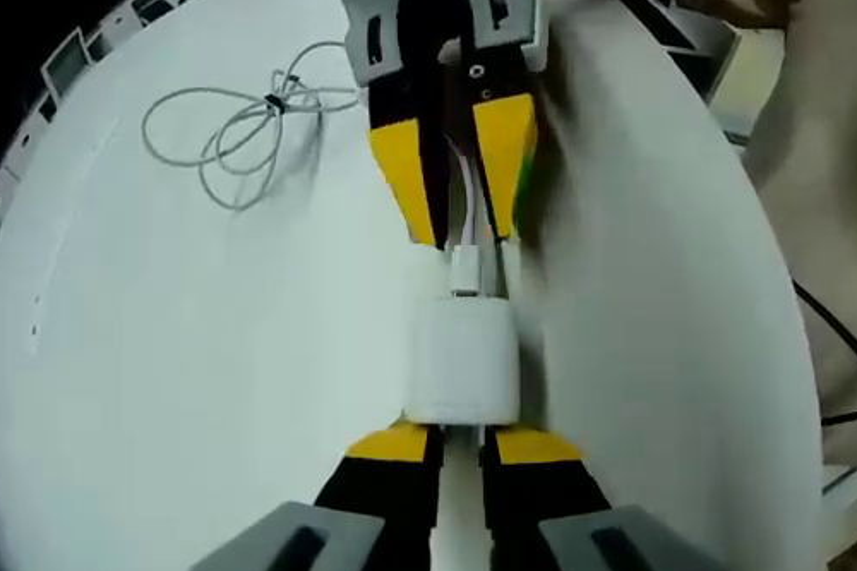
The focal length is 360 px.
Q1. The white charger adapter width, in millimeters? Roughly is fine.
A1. 31 mm

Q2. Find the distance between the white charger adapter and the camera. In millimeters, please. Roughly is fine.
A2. 104 mm

